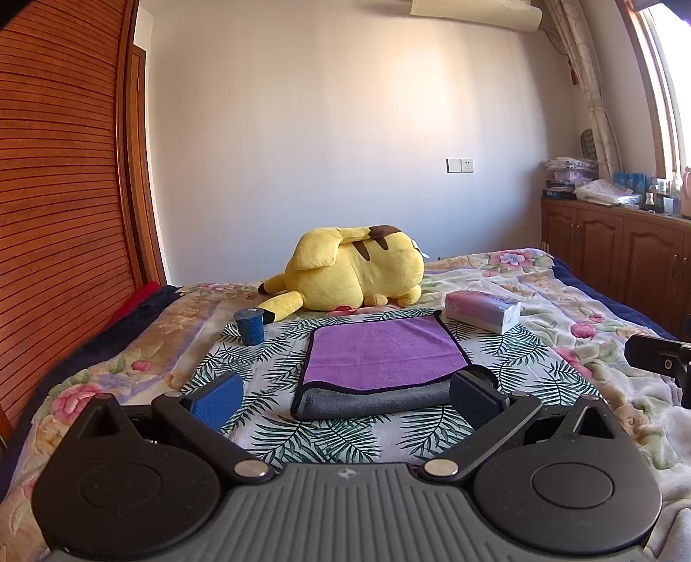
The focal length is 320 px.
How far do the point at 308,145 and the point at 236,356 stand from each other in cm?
146.5

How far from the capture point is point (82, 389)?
16.48 inches

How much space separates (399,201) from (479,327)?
1.321 m

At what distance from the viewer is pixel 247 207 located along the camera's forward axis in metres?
1.800

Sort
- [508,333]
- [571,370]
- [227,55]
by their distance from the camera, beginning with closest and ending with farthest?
[571,370], [508,333], [227,55]

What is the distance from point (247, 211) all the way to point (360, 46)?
1240 millimetres

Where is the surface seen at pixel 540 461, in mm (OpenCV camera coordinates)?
(43, 36, 56)

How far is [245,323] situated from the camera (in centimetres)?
64.7

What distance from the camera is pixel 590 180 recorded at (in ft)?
4.665

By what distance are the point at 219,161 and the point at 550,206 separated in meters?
2.073

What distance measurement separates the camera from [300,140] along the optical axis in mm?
1684

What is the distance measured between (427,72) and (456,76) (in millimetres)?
187

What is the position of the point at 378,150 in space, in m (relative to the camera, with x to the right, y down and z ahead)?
(0.165, -0.859, 1.712)

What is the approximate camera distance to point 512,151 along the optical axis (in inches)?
66.54

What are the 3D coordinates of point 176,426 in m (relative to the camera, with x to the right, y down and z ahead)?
(-0.046, 0.034, 0.073)

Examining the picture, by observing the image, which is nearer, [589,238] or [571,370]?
[571,370]

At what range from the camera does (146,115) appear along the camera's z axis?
1.533 meters

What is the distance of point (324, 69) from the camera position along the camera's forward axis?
1.541 metres

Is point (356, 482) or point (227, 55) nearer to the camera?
point (356, 482)

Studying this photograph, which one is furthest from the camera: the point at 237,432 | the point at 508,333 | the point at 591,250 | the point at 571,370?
the point at 591,250

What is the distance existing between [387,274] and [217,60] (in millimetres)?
1810

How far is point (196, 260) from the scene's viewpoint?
189.7 centimetres

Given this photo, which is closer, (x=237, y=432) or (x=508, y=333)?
(x=237, y=432)
